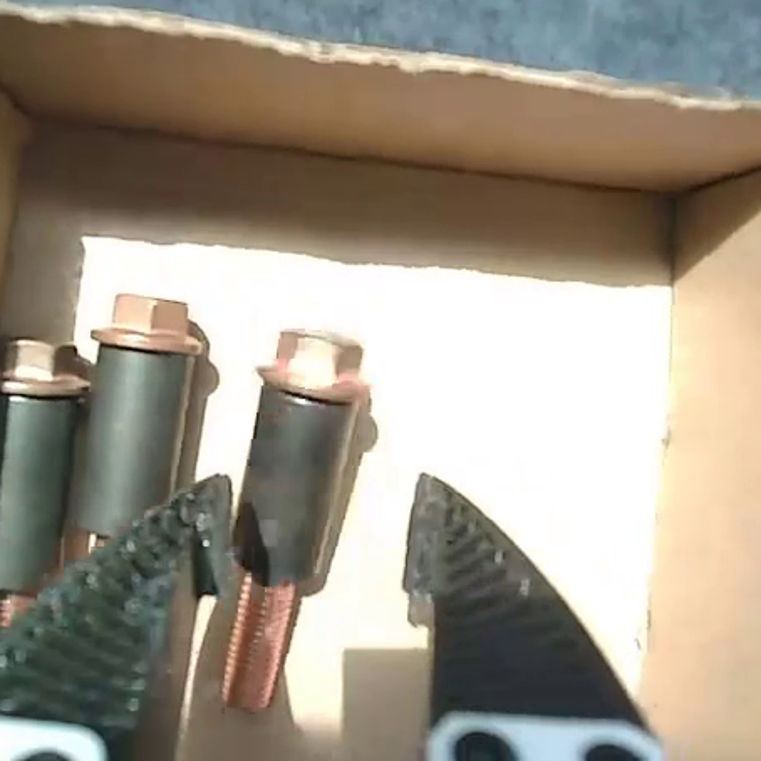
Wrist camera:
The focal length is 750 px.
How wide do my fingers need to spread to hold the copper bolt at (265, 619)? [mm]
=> Somewhere near 11 millimetres.
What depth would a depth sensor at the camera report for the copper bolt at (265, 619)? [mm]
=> It's 141 millimetres away.
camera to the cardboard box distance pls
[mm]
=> Approximately 159 millimetres.
